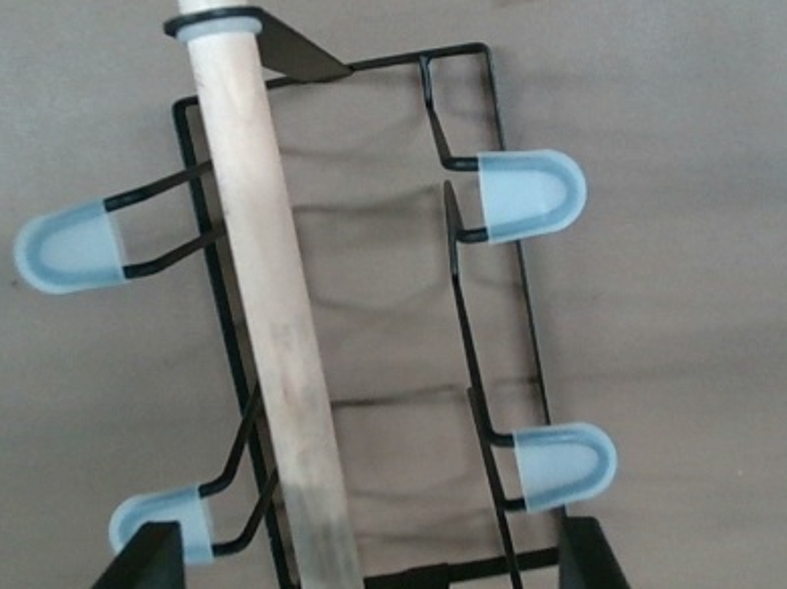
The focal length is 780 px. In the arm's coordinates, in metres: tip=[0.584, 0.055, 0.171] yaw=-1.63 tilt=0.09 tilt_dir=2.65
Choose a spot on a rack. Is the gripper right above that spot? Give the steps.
Rack: pixel (459, 287)
Where the gripper would land: (414, 324)
Error right in the picture: about 0.019 m
Error up in the picture: about 0.016 m
Picture right, in the arm's axes = (cos(yaw), sin(yaw)) = (cos(-1.63), sin(-1.63)) = (-0.059, -0.998)
Picture up, in the arm's axes = (-sin(yaw), cos(yaw)) = (0.998, -0.059)
Move = error right * picture right + error up * picture up = 0.019 * (-0.059, -0.998) + 0.016 * (0.998, -0.059) = (0.015, -0.020) m
Target = tip + move = (0.584, 0.055) + (0.015, -0.020) = (0.599, 0.035) m
Length of the move = sqrt(0.015^2 + (-0.020)^2) = 0.025 m
Lined up (within 0.02 m)? 0.025 >= 0.02, so no
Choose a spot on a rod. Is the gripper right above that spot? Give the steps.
Rod: pixel (285, 343)
Where the gripper would land: (414, 324)
Error right in the picture: about -0.017 m
Error up in the picture: about 0.044 m, ignoring height (the point only appears below the landing spot because of the viewpoint)
Picture right, in the arm's axes = (cos(yaw), sin(yaw)) = (cos(-1.63), sin(-1.63)) = (-0.059, -0.998)
Picture up, in the arm's axes = (-sin(yaw), cos(yaw)) = (0.998, -0.059)
Move = error right * picture right + error up * picture up = -0.017 * (-0.059, -0.998) + 0.044 * (0.998, -0.059) = (0.045, 0.014) m
Target = tip + move = (0.584, 0.055) + (0.045, 0.014) = (0.629, 0.069) m
Length of the move = sqrt(0.045^2 + 0.014^2) = 0.047 m
Lined up (within 0.02 m)? 0.047 >= 0.02, so no
